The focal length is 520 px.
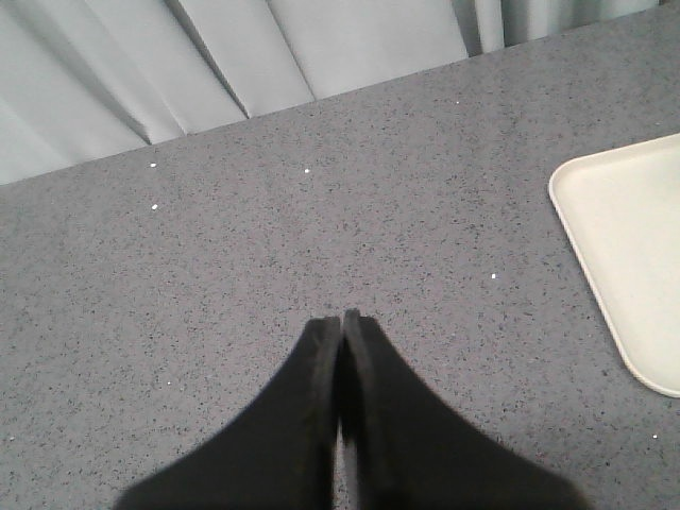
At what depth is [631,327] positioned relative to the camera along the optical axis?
376 millimetres

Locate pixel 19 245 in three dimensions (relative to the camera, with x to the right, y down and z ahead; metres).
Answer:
(-0.391, 0.018, 0.639)

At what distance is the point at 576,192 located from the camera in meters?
0.457

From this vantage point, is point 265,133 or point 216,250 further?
point 265,133

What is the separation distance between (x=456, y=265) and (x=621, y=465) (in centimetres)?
18.6

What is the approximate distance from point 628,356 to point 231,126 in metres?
0.502

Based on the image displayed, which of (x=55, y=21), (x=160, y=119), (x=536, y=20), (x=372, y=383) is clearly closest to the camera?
(x=372, y=383)

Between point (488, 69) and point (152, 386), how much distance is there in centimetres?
48.0

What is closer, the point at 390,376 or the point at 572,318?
the point at 390,376

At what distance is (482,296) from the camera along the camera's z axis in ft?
1.396

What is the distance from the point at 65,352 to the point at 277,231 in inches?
9.39

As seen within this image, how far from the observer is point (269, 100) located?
64.2 cm

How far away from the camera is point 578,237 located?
0.430m

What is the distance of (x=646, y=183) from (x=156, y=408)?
458 millimetres

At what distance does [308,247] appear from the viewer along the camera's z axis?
51.0 centimetres

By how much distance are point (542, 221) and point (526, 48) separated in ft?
0.818

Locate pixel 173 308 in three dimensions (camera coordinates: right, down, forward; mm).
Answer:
(-164, 76, 511)

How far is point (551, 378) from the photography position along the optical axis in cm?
37.2

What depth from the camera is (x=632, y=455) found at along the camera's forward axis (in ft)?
1.083

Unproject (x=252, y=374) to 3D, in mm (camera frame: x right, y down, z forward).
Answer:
(-75, 121, 443)

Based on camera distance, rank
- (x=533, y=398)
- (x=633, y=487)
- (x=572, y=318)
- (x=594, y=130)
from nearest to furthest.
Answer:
(x=633, y=487) → (x=533, y=398) → (x=572, y=318) → (x=594, y=130)

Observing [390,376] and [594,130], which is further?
[594,130]

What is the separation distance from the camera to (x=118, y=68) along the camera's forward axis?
1.973 feet
